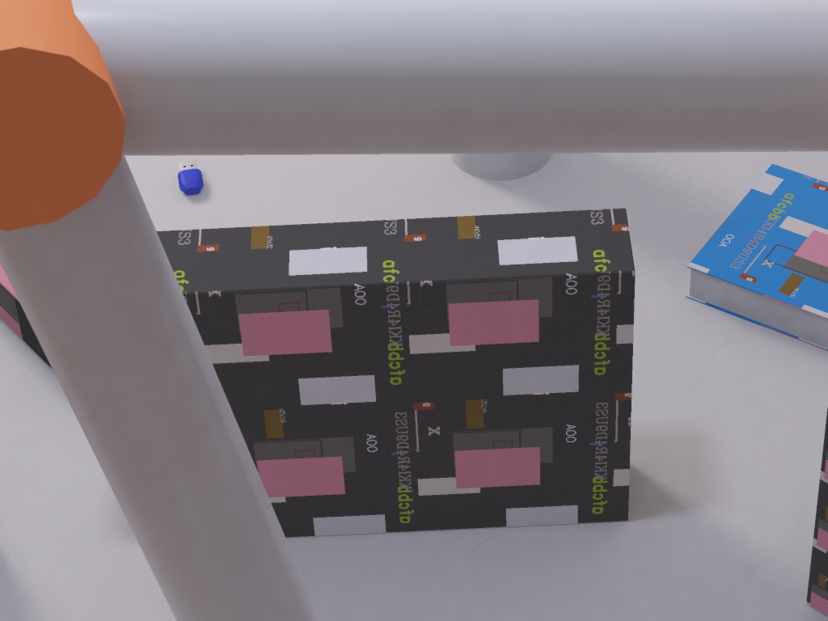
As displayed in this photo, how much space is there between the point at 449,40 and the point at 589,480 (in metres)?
0.541

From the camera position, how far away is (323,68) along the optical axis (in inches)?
32.02

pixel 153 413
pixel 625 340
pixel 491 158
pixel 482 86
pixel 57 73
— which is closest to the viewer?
pixel 57 73

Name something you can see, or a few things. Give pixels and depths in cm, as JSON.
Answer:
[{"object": "plug", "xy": [190, 178], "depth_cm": 158.8}]

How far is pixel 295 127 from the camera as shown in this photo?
82.0 cm

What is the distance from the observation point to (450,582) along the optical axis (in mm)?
1318

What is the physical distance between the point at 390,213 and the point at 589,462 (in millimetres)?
317

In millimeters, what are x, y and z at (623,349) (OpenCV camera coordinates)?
(114, 21, 1255)

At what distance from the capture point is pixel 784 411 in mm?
1409

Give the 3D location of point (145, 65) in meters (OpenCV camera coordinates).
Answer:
(-0.093, -0.085, 0.798)

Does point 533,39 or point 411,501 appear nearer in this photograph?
point 533,39

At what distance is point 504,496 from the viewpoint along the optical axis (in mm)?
1330

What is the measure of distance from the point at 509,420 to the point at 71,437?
0.295 metres

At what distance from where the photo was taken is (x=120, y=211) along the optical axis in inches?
33.18

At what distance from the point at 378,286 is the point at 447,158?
1.314ft

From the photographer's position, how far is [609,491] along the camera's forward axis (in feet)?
4.361

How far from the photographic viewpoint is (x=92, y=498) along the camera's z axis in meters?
1.380

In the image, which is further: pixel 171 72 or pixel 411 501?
pixel 411 501
